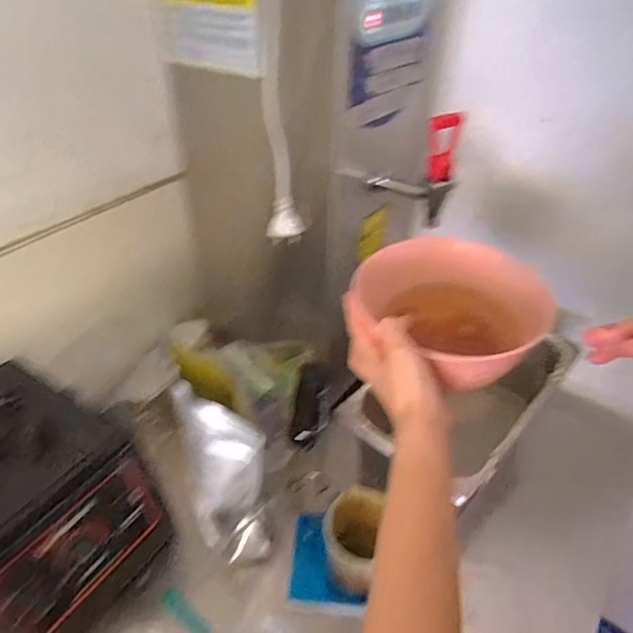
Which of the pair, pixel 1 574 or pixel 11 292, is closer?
pixel 1 574

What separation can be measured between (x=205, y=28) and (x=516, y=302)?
0.416 m

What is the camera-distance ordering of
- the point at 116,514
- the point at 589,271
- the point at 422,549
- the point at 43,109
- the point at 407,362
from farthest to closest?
the point at 589,271 → the point at 43,109 → the point at 116,514 → the point at 407,362 → the point at 422,549

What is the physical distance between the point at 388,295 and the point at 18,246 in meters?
0.457

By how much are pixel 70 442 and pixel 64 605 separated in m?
0.154

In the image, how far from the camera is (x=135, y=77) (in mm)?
564

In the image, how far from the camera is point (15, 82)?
1.734 feet

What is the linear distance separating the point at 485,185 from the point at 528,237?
3.93 inches

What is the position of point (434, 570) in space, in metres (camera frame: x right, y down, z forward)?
(0.070, 0.150, 0.291)

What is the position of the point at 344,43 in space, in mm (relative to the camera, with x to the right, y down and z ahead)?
(25, -238, 429)

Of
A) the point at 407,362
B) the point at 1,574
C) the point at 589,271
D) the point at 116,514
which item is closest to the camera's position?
the point at 407,362

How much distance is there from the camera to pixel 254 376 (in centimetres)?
64.8

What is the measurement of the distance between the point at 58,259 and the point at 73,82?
8.57 inches

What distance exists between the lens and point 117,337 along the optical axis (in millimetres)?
708

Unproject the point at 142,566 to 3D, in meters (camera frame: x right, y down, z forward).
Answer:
(-0.204, 0.294, 0.577)

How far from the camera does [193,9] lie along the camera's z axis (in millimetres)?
492

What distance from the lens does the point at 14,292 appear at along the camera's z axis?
0.605 m

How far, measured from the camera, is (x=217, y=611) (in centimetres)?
55.6

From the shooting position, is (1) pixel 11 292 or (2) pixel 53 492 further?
(1) pixel 11 292

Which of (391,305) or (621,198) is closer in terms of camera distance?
(391,305)

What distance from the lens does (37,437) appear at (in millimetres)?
494

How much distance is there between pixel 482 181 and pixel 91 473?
616 millimetres

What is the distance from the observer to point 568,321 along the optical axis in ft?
2.435
